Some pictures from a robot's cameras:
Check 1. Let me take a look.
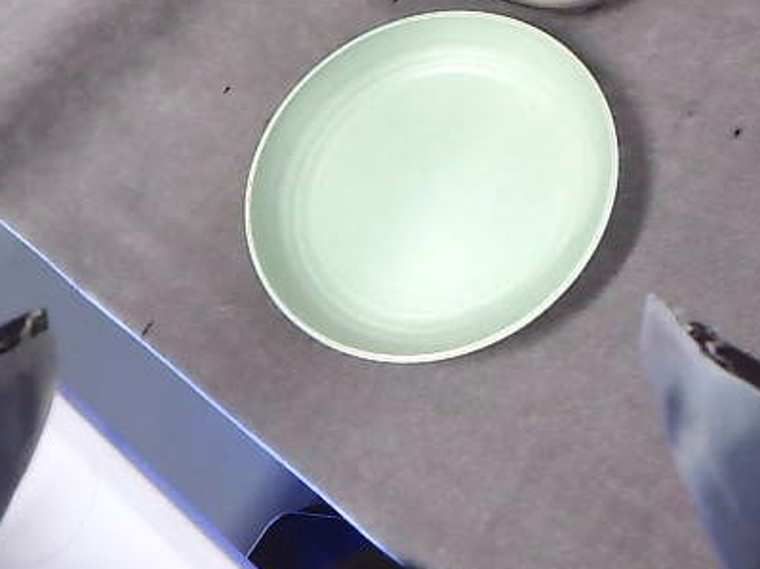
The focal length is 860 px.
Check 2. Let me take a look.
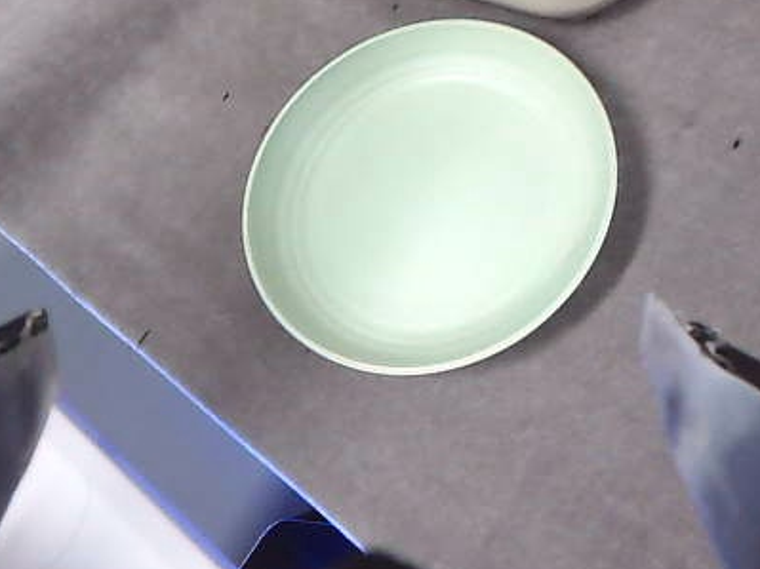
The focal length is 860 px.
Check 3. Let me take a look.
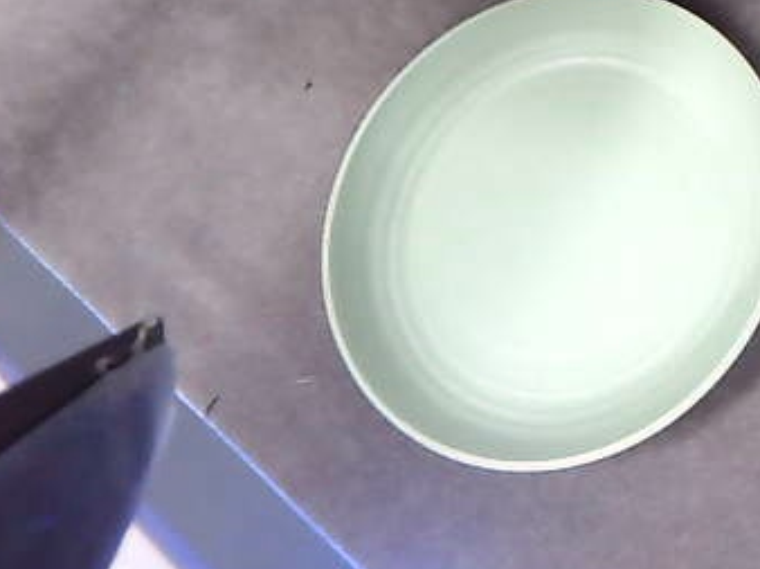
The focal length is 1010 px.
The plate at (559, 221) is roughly 20 centimeters across.
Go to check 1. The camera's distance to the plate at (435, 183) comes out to 46 centimeters.
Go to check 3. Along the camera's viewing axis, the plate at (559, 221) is 41 centimeters out.
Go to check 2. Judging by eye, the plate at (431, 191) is 45 centimeters from the camera.
